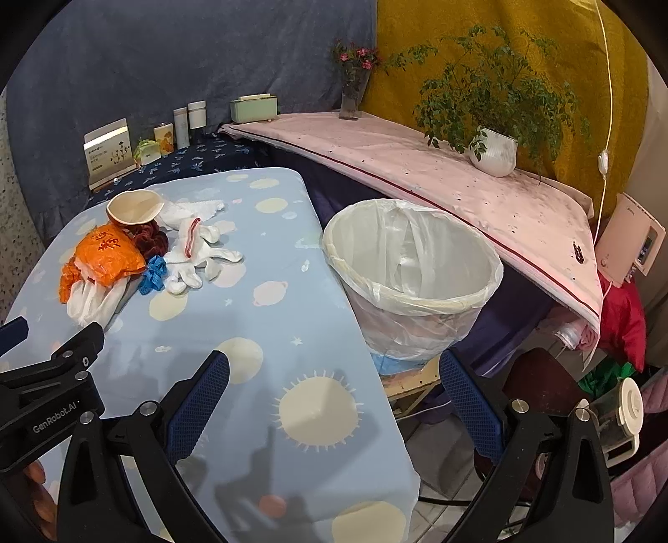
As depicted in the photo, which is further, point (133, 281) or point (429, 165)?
point (429, 165)

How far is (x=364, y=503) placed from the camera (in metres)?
0.135

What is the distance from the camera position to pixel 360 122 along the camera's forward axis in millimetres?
1012

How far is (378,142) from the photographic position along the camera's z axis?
0.707m

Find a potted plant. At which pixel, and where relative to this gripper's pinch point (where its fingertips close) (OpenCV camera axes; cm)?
(495, 150), offset (45.8, -41.1, 44.2)

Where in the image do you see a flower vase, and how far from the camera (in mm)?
(353, 96), 1008 mm

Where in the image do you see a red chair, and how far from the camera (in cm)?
(539, 380), 46.9 cm

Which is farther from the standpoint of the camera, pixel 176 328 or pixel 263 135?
pixel 263 135

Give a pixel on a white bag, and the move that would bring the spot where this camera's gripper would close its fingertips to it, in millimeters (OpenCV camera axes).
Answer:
(411,276), offset (148, -46, 363)

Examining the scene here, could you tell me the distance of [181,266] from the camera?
0.288m

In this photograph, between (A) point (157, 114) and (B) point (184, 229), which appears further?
(A) point (157, 114)

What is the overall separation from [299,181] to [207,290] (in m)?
0.348

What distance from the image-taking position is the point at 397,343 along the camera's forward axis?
0.290 meters

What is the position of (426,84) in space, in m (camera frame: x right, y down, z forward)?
(0.257, -0.559, 0.545)

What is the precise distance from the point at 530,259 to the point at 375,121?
108.4cm

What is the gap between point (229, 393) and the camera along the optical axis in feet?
0.622

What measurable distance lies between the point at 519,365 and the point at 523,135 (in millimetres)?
595

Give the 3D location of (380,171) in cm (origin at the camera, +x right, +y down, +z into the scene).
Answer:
(9.1, -22.2, 48.5)

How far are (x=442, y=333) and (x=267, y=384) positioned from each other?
0.217 m

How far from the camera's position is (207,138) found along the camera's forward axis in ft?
3.116

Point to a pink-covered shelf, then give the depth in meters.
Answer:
(418, 167), 0.552 meters

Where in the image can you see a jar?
(618,414)

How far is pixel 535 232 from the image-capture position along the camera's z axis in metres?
0.385
